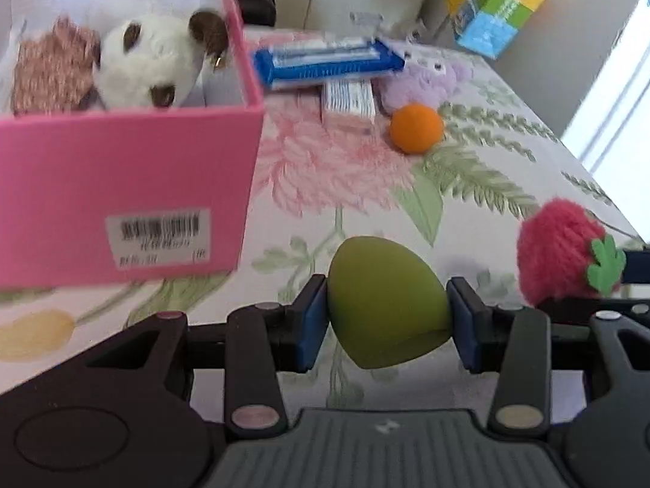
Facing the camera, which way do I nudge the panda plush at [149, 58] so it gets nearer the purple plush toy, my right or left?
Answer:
left
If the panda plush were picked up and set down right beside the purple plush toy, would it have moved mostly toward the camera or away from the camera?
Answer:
away from the camera
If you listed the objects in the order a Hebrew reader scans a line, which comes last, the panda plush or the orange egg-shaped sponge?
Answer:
the panda plush
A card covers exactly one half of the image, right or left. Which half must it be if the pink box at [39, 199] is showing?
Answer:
right
